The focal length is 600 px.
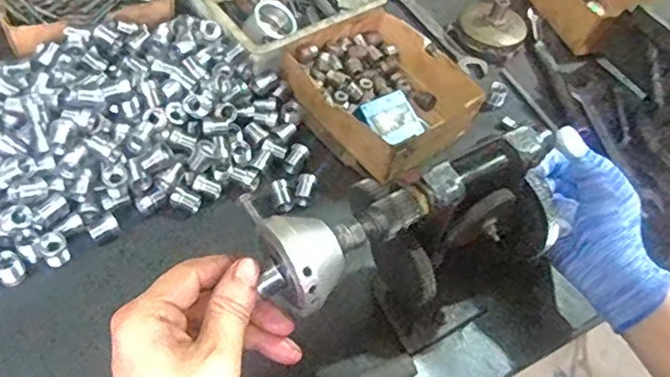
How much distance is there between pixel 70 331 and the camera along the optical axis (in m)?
0.45

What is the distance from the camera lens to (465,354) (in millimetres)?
476

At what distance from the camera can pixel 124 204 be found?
1.610ft

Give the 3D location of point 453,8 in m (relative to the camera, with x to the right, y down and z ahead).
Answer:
(0.146, -0.226, 0.747)

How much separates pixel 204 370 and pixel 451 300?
0.28 m

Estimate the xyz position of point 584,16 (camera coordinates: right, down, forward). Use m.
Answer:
(0.278, -0.193, 0.683)

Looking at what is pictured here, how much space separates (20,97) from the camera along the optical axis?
0.48m

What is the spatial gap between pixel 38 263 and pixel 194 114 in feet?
0.59

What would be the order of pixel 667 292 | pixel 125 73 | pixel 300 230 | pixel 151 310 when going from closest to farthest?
pixel 151 310, pixel 300 230, pixel 667 292, pixel 125 73

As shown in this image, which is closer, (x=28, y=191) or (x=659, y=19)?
(x=28, y=191)

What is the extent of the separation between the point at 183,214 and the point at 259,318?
0.21 m

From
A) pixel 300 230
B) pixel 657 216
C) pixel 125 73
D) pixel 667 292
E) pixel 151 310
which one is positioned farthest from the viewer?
pixel 657 216

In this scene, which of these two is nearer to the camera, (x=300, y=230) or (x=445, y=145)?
(x=300, y=230)

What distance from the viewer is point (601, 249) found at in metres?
0.46

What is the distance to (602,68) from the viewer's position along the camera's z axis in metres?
0.70

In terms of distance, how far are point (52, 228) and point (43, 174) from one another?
0.142 feet

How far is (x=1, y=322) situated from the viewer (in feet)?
1.43

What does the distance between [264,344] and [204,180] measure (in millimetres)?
229

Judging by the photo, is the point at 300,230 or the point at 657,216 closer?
the point at 300,230

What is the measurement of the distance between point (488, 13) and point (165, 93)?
37.9 cm

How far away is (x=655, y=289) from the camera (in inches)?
17.35

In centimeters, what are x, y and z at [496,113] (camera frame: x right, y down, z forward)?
(16.7, -7.9, 63.8)

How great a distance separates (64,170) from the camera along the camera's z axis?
0.46 metres
